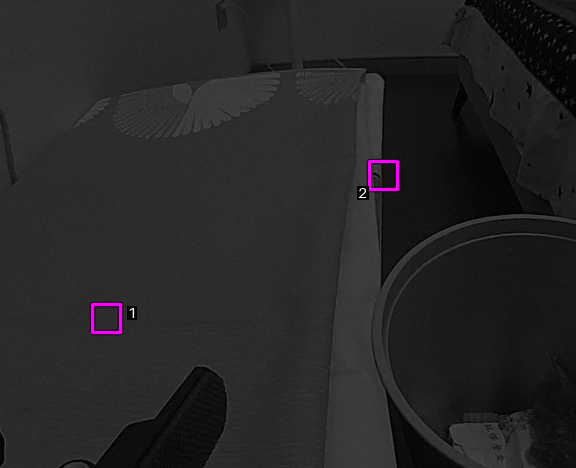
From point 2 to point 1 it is 92.6 cm.
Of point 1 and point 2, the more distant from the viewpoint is point 2.
